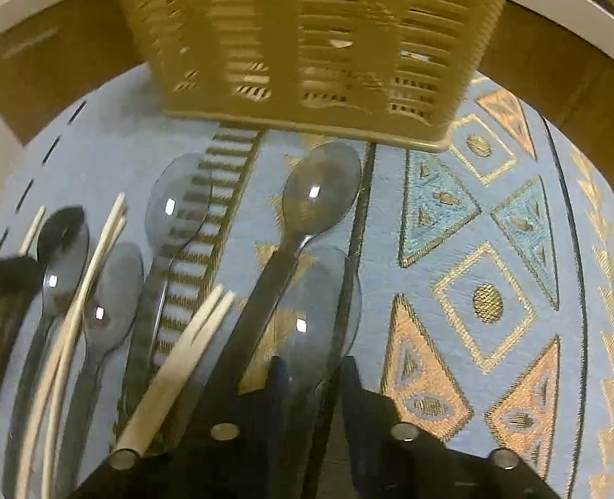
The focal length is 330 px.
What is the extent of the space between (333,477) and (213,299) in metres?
0.085

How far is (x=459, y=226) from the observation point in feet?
0.502

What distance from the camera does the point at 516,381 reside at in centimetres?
11.9

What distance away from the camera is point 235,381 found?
12.2cm

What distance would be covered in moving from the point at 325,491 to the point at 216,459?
0.209 feet

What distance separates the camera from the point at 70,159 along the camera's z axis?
0.186 m

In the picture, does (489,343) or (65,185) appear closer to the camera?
(489,343)

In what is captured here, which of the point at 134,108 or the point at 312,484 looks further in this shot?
the point at 134,108

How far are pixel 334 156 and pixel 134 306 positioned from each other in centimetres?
12.2

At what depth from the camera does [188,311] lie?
13.6cm

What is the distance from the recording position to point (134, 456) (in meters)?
0.063

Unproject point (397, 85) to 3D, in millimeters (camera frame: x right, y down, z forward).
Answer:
(42, -80, 143)

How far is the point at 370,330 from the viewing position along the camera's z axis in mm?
132

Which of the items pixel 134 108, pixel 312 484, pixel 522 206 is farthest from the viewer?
pixel 134 108

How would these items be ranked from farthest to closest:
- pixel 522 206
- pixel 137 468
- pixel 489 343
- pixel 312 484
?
pixel 522 206
pixel 489 343
pixel 312 484
pixel 137 468

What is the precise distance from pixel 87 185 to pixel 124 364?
0.117m

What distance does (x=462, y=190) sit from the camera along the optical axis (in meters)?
0.163

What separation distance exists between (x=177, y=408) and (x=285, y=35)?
0.167 meters

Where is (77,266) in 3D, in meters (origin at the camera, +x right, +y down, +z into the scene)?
(-0.122, 0.005, 0.147)

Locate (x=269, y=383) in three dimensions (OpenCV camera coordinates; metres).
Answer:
(-0.012, 0.042, 0.098)

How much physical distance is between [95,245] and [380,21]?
17.5 cm

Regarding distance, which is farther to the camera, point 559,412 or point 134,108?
point 134,108

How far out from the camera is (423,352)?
12.7cm
